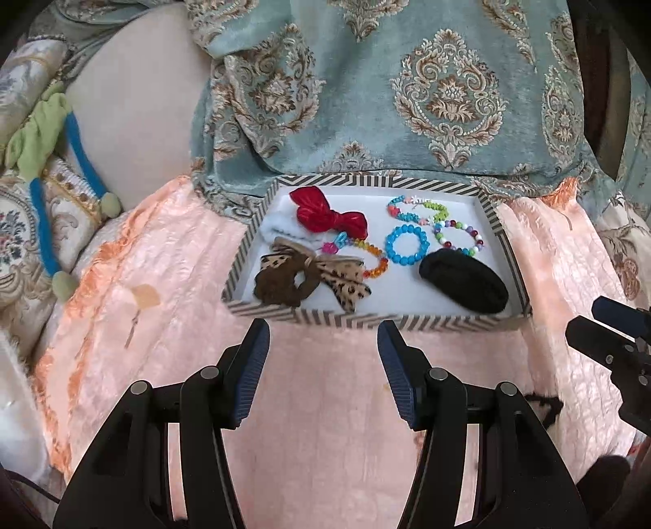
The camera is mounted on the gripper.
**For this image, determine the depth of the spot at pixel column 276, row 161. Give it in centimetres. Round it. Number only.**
41

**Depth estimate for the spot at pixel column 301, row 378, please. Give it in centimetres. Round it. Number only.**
22

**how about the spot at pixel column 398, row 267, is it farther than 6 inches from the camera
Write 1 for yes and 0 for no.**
1

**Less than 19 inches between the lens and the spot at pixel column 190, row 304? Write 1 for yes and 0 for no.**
1

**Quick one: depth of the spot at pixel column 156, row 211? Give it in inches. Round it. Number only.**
16

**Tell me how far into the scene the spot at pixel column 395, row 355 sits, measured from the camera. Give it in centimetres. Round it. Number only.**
9

